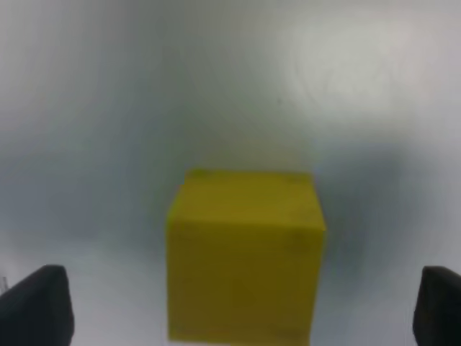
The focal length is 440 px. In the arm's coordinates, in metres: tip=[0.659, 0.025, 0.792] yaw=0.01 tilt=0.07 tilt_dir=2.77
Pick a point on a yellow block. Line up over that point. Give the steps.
Yellow block: at (247, 230)
Going straight down, the gripper lands at: (247, 266)
Error right in the image ≈ 0.000 m
Error up in the image ≈ 0.012 m
Image right, in the arm's axes = (cos(yaw), sin(yaw)) = (cos(0.01), sin(0.01)) = (1.000, 0.010)
Image up, in the arm's axes = (-sin(yaw), cos(yaw)) = (-0.010, 1.000)
Move = error right × image right + error up × image up = 0.000 × (1.000, 0.010) + 0.012 × (-0.010, 1.000) = (0.000, 0.012) m
New position = tip + move = (0.659, 0.025) + (0.000, 0.012) = (0.659, 0.037) m
Distance to move = √(0.000² + 0.012²) = 0.012 m
Lined up already (within 0.02 m)? 0.012 < 0.02, so yes
